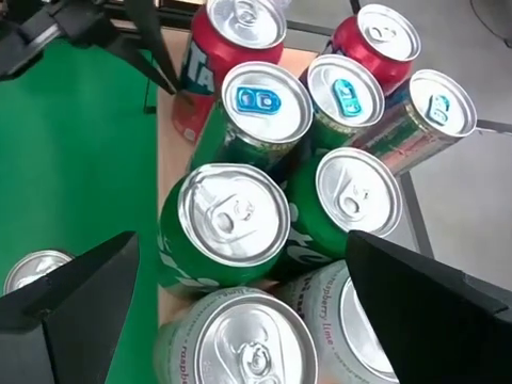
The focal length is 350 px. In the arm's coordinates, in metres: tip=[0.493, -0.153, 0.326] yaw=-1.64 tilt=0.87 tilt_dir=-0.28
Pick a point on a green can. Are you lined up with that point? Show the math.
Green can: pixel (223, 225)
Going straight down, the gripper lands at: (204, 290)
Gap right in the image ≈ 0.004 m
Gap up in the image ≈ 0.025 m
Image right, in the arm's axes = (cos(yaw), sin(yaw)) = (cos(-1.64), sin(-1.64)) = (-0.069, -0.998)
Image up, in the arm's axes = (-sin(yaw), cos(yaw)) = (0.998, -0.069)
Move = gap right * image right + gap up * image up = 0.004 * (-0.069, -0.998) + 0.025 * (0.998, -0.069) = (0.025, -0.006) m
Target = tip + move = (0.493, -0.153) + (0.025, -0.006) = (0.518, -0.159) m
Distance to move = sqrt(0.025^2 + (-0.006)^2) = 0.026 m
Lined up (within 0.02 m)? 0.026 >= 0.02, so no
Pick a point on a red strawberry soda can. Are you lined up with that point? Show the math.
Red strawberry soda can: pixel (374, 37)
Going straight down, the gripper lands at: (204, 290)
Gap right in the image ≈ 0.115 m
Gap up in the image ≈ 0.177 m
Image right, in the arm's axes = (cos(yaw), sin(yaw)) = (cos(-1.64), sin(-1.64)) = (-0.069, -0.998)
Image up, in the arm's axes = (-sin(yaw), cos(yaw)) = (0.998, -0.069)
Move = gap right * image right + gap up * image up = 0.115 * (-0.069, -0.998) + 0.177 * (0.998, -0.069) = (0.169, -0.127) m
Target = tip + move = (0.493, -0.153) + (0.169, -0.127) = (0.662, -0.280) m
Distance to move = sqrt(0.169^2 + (-0.127)^2) = 0.211 m
Lined up (within 0.02 m)? 0.211 >= 0.02, so no
